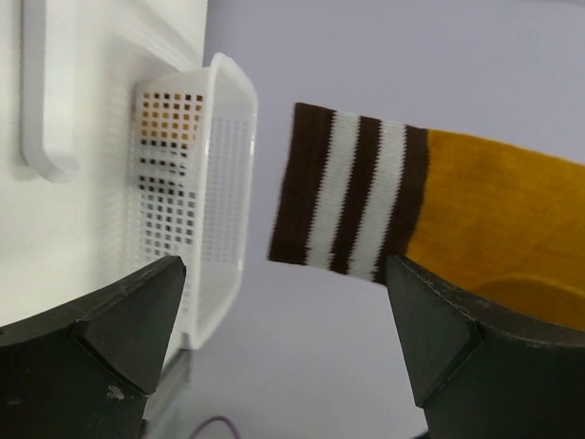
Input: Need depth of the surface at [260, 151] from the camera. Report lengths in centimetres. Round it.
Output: Around 71cm.
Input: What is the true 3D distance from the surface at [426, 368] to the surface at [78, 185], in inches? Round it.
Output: Around 14in.
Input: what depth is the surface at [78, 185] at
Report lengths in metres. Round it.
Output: Around 0.35m.
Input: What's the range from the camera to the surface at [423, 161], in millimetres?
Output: Around 155mm.
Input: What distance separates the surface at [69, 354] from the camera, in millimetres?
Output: Around 78mm.
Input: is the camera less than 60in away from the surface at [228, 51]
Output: Yes.
